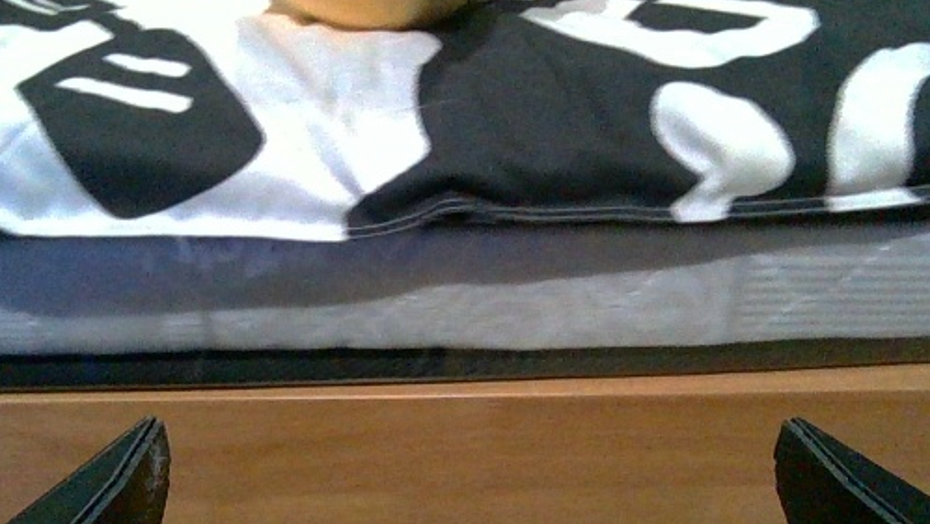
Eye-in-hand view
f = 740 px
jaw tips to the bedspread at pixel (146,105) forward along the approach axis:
16.8 cm
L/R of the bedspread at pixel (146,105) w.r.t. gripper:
left
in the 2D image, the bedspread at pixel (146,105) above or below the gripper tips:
above
